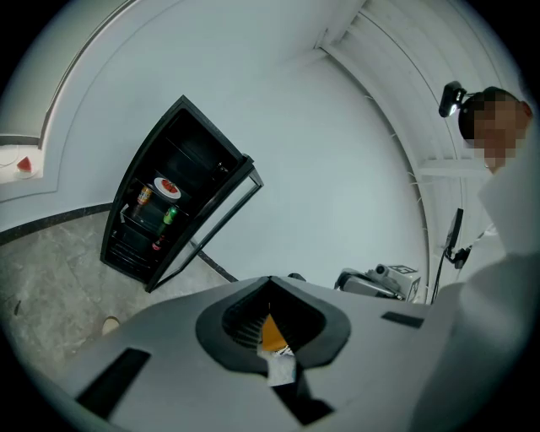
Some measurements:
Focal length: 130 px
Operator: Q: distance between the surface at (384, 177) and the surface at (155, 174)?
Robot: 208 centimeters
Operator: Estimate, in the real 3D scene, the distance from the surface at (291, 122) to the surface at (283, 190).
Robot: 65 centimeters
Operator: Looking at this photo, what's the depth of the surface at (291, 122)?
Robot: 102 centimeters
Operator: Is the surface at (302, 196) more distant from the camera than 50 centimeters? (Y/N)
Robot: Y
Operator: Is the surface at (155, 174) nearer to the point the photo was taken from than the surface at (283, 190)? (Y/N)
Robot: Y
